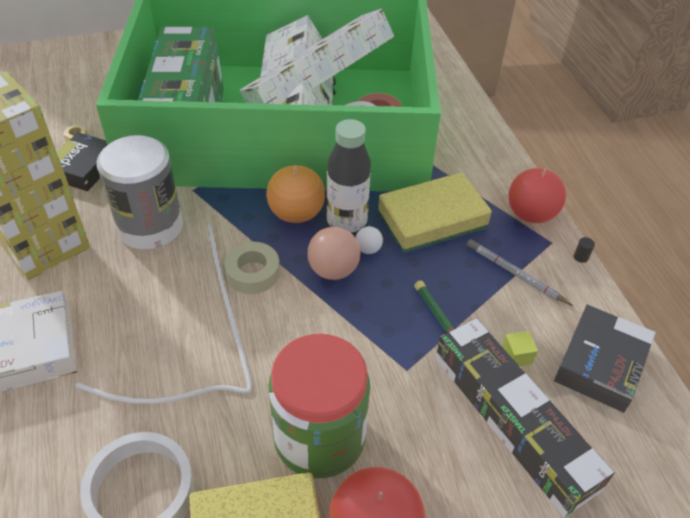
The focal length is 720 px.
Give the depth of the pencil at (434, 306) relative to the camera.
763 mm
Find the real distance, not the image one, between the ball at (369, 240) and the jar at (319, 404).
273 mm
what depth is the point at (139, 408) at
687 mm
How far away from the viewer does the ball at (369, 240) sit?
800 mm
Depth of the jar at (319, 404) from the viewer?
566 mm
